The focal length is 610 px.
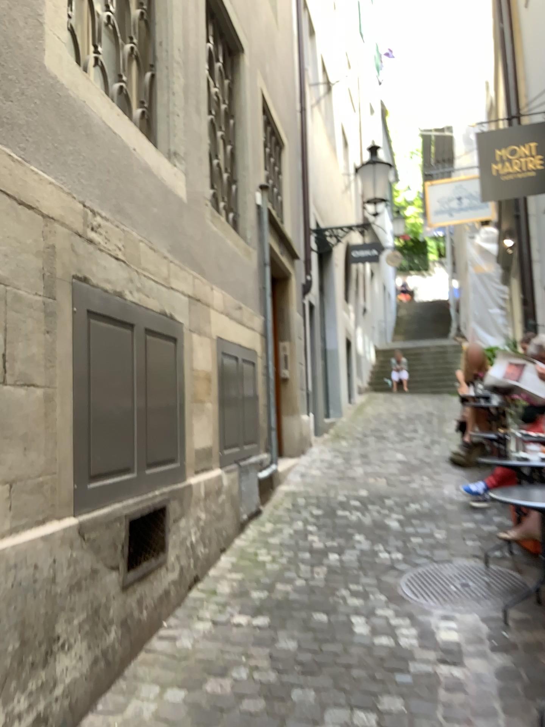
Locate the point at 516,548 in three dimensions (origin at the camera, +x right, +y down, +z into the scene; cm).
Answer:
(147, 113, 371)

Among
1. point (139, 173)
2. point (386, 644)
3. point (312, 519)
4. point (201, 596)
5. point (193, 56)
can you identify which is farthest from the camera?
point (312, 519)

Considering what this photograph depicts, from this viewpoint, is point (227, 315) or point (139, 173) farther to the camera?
point (227, 315)

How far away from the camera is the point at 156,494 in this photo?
288cm

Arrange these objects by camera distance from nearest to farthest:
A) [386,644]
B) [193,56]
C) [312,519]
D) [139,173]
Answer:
[386,644]
[139,173]
[193,56]
[312,519]

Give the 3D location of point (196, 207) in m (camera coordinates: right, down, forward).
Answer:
(-0.49, -0.96, 3.84)

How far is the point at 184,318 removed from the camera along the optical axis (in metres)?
3.45

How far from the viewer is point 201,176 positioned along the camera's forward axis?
3977mm

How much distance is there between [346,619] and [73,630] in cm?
134

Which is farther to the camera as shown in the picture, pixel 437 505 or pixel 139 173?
pixel 437 505

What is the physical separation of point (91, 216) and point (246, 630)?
6.39 ft

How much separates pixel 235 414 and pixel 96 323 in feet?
6.90

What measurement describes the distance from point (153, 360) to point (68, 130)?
3.63ft

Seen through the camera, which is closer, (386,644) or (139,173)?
(386,644)

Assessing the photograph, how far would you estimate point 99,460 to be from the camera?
241 cm

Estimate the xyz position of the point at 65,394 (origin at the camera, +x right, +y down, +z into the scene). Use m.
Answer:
(-0.74, 0.12, 2.19)

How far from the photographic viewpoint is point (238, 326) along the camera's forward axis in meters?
4.66

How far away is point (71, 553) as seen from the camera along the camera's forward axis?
6.98 ft

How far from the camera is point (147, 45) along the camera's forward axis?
3555 mm

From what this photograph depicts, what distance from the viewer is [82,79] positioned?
2484 mm

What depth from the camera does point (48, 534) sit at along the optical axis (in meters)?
2.00

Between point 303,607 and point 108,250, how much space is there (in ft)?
6.42

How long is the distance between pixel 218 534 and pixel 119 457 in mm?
1443
